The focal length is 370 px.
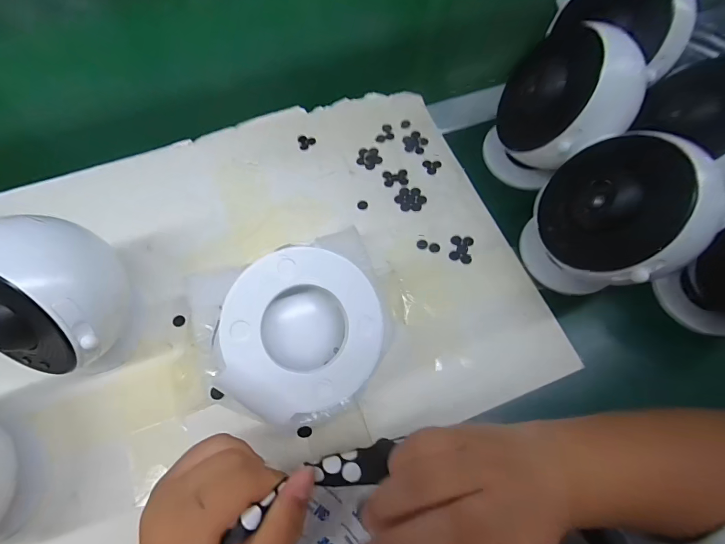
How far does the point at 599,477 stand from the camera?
31.4 centimetres

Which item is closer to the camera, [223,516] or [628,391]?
[223,516]

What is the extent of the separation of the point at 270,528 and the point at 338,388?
0.07m

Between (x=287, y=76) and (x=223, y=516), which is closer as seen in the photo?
(x=223, y=516)

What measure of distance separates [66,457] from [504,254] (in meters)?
0.40

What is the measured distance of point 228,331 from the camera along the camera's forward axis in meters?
0.18

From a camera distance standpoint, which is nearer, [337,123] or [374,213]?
[374,213]

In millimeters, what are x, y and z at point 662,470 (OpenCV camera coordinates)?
(219, 146, 282)

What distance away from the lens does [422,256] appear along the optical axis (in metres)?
0.34

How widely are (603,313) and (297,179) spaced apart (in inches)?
12.51

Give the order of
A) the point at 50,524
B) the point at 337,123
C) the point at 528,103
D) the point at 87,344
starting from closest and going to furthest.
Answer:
the point at 87,344 → the point at 50,524 → the point at 528,103 → the point at 337,123

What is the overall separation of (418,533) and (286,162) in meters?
0.34

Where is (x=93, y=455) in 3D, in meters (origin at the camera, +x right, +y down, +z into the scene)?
(-0.209, 0.143, 0.269)

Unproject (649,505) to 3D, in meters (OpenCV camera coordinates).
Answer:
(0.200, 0.164, 0.267)

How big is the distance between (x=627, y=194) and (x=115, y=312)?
0.37m

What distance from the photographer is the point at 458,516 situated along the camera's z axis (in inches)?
5.15

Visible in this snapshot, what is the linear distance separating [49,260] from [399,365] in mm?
257

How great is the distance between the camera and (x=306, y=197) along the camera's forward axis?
1.193 feet

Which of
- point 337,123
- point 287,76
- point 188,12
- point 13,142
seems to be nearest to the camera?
point 337,123

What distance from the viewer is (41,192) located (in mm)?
328

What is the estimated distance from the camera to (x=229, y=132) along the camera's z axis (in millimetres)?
384

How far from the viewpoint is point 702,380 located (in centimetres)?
31.7

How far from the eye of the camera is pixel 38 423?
25.7cm
